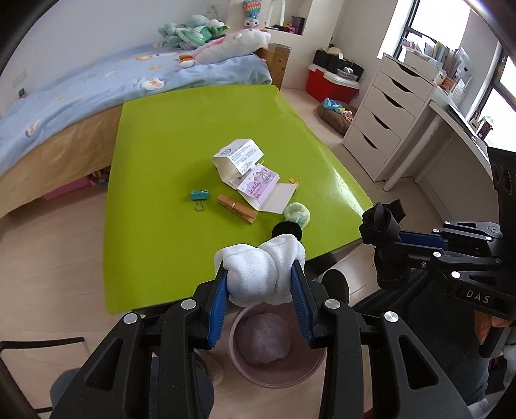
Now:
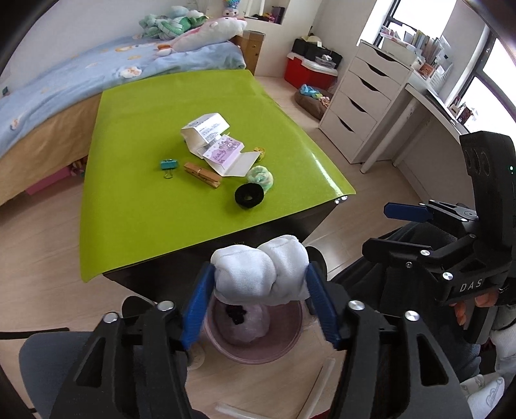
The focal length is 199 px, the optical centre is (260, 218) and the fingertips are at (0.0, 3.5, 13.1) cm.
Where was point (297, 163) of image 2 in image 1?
[332, 196]
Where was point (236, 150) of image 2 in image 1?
[272, 182]
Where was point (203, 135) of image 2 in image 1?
[238, 165]
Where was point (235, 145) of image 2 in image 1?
[270, 177]
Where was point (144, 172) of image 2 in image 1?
[173, 202]
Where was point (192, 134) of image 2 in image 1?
[225, 163]
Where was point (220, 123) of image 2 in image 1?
[254, 152]
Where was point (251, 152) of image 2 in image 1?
[286, 184]
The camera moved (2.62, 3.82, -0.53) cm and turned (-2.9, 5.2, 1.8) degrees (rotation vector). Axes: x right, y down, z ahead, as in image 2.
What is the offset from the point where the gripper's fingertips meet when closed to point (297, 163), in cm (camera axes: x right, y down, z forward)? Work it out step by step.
In image 1: (332, 196)
Lens distortion: small
Without the rotation = (332, 196) rotated by (2.9, -5.2, -1.8) degrees = (312, 185)
Shift in y = 185 − 163 = 22 px
Pixels from centre = 185 − 218 = -33 px
Depth = (focal length × move down − pixels from centre × move ahead) / shift = (199 × 3.82 − (-33) × (-0.53)) / 22 = (760.18 − 17.49) / 22 = 742.69 / 22 = 33.8 cm
Right of the camera ≈ 6.5 cm
Down from the camera ≈ -9.8 cm
Offset = (right, down, depth) − fingertips = (6.5, -9.8, 33.8) − (0.0, 3.5, 13.1) = (6.5, -13.3, 20.7) cm
Would closing now pinch that exact spot? no
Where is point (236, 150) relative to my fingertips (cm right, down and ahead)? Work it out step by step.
In image 1: (272, 182)
Lens distortion: too large to triangulate
Estimated depth ≈ 29.3 cm
Right of the camera ≈ -3.7 cm
Down from the camera ≈ -10.5 cm
Offset = (right, down, depth) − fingertips = (-3.7, -10.5, 29.3) − (0.0, 3.5, 13.1) = (-3.7, -14.0, 16.2) cm
Would closing now pinch that exact spot? no
